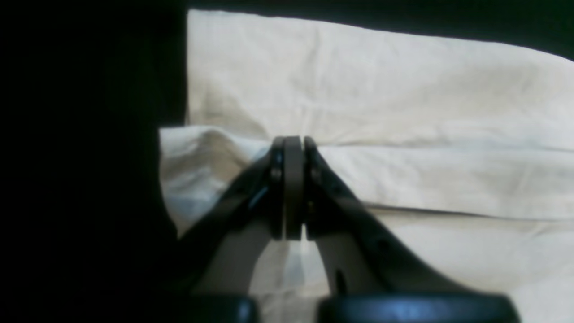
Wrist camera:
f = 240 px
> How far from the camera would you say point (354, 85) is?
133 mm
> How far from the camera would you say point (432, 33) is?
138 mm
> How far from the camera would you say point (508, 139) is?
139 mm
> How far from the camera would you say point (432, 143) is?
137 mm
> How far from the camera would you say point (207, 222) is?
68 mm
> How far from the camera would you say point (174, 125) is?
128 mm
